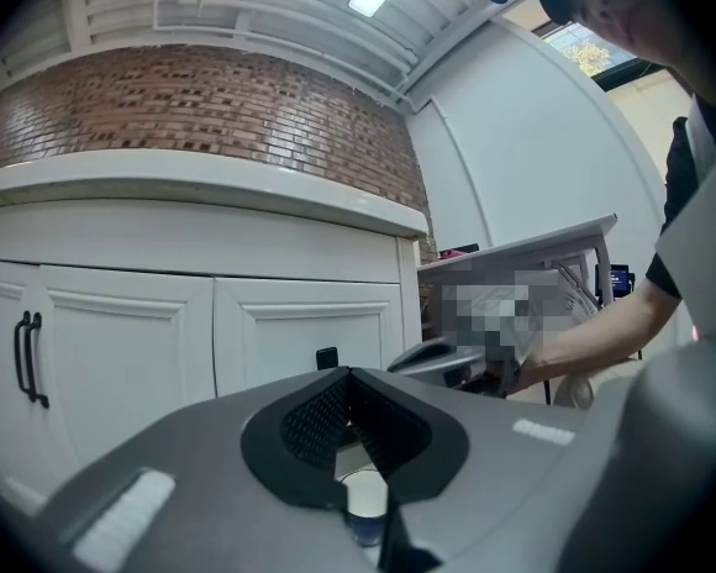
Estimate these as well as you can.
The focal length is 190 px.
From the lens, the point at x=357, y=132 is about 1.3 meters away.
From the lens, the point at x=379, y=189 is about 1.3 meters away.
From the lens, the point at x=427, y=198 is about 1.6 meters away.
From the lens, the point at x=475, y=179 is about 1.3 meters away.
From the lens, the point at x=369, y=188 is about 1.2 meters away.
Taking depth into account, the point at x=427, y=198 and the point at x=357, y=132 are 0.9 meters apart.
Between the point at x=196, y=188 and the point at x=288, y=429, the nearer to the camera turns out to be the point at x=288, y=429.
